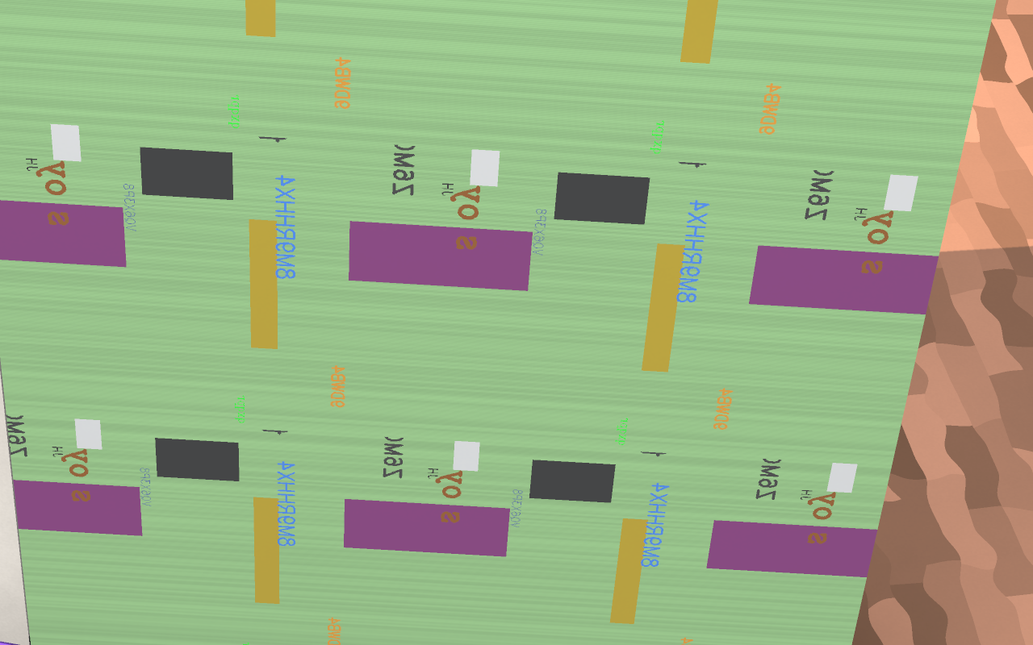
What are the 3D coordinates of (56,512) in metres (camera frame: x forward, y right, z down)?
(0.622, -0.107, 0.044)

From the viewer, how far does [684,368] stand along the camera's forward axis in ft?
1.919

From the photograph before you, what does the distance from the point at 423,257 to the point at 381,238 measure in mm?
10

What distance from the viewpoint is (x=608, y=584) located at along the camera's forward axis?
0.635 metres

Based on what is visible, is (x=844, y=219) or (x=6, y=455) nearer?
(x=844, y=219)

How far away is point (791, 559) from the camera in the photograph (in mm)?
627

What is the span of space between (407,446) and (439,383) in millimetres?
22

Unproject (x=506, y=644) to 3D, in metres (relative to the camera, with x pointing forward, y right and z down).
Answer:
(0.651, -0.002, 0.079)

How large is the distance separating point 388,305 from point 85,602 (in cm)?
12.6

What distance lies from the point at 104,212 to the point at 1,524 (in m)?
0.130

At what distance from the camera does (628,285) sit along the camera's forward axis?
56.8 cm

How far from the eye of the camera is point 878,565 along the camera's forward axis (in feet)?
2.391

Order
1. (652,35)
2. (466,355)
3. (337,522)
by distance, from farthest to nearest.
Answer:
1. (337,522)
2. (466,355)
3. (652,35)

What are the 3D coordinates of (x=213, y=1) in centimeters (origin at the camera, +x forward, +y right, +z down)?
(51.9, -5.9, -6.3)

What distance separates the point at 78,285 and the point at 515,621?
0.143 m

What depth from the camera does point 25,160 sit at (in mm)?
548

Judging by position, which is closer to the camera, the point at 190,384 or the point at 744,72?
the point at 744,72

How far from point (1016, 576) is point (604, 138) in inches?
9.73

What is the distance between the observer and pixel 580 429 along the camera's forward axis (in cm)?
59.9

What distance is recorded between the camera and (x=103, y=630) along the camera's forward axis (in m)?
0.651

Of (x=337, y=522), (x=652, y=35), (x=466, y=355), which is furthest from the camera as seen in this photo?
(x=337, y=522)

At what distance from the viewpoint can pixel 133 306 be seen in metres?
0.576
